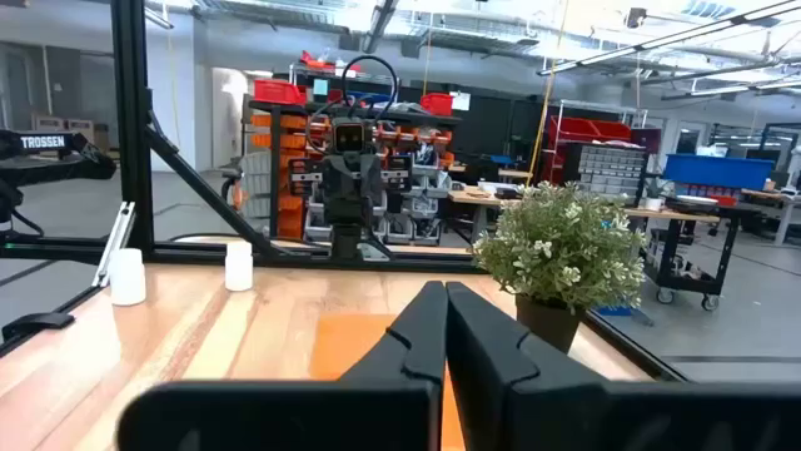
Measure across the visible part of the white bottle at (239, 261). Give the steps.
Real size ≈ 7.5 cm
Edges: (239, 242), (239, 290)
Size in the image = 290 - 242 = 48 px
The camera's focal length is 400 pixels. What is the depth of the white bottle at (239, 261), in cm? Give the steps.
Distance from the camera = focal length * real size / size in the image = 400 * 7.5 / 48 = 62.5 cm
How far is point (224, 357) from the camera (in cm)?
44.7
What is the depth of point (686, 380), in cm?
45.4
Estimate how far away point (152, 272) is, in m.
0.67
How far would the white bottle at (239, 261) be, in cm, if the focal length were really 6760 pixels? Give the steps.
Distance from the camera = focal length * real size / size in the image = 6760 * 7.5 / 48 = 1056.2 cm
